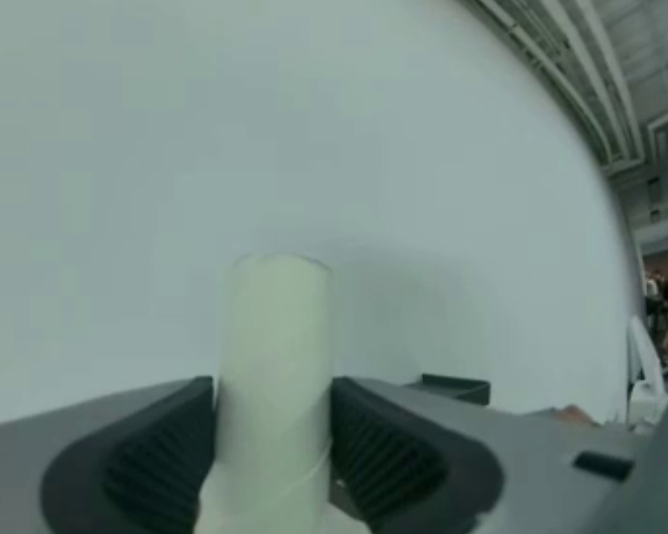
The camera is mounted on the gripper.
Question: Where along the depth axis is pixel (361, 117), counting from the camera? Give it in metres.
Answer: approximately 0.391 metres

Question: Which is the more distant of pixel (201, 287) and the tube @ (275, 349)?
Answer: pixel (201, 287)

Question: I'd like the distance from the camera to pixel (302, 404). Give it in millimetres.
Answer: approximately 107 millimetres

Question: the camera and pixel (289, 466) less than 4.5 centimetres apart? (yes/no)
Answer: no

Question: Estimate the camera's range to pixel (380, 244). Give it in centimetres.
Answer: approximately 35.8 centimetres

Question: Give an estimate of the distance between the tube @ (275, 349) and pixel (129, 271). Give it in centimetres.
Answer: approximately 17.1 centimetres

